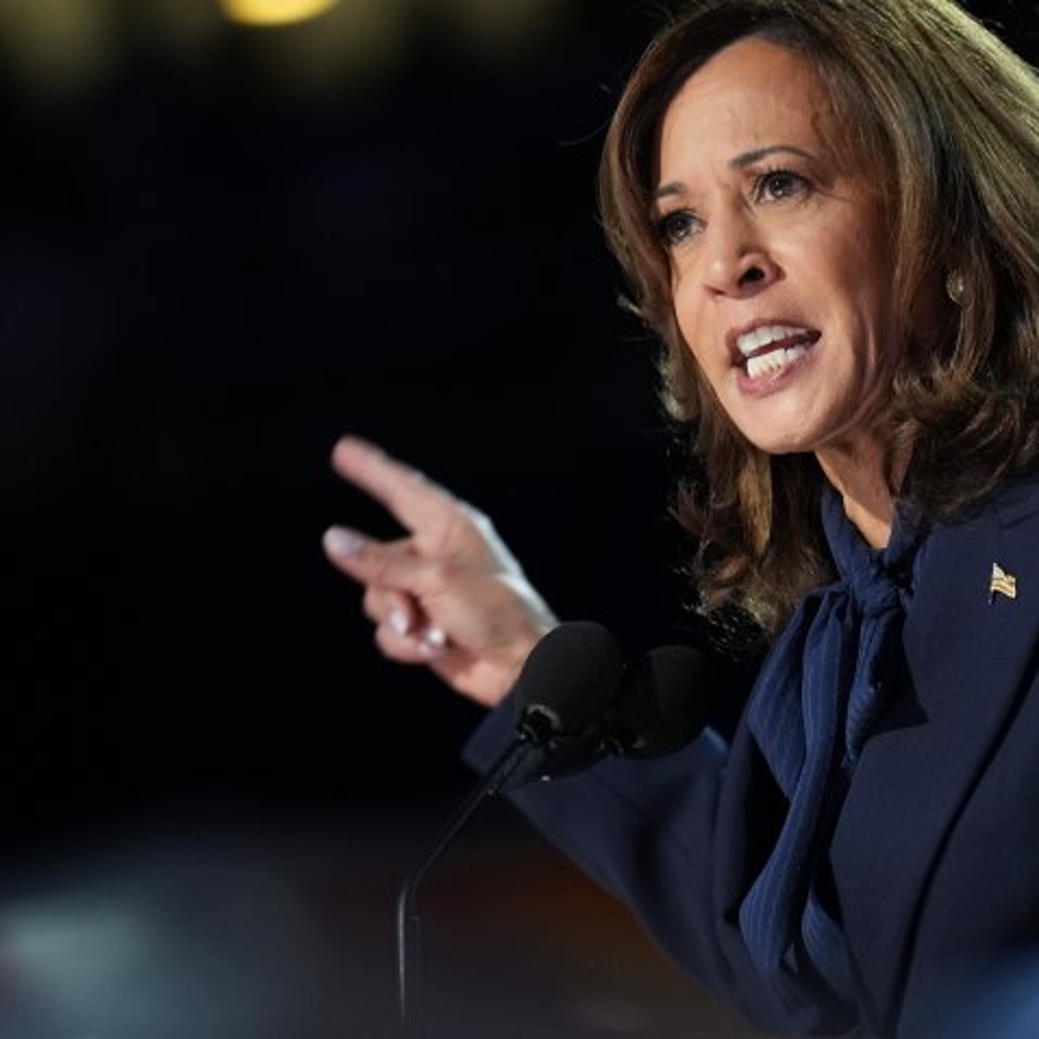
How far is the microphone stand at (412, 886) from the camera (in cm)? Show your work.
Edge pixels: (543, 712), (397, 1012)
Real size across the line of sight ≈ 14.8 cm
Apparent size = √((543 − 397)² + (1012 − 712)²) = 334 px
Focal length ≈ 16430 px
Distance = focal length × real size ÷ apparent size = 16430 × 14.8 ÷ 334 = 728.0 cm
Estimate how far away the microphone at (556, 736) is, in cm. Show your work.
Edge pixels: (709, 659), (395, 976)
Real size across the line of sight ≈ 20.0 cm
Apparent size = √((709 − 395)² + (976 − 659)²) = 446 px
Distance = focal length × real size ÷ apparent size = 16430 × 20.0 ÷ 446 = 736.8 cm
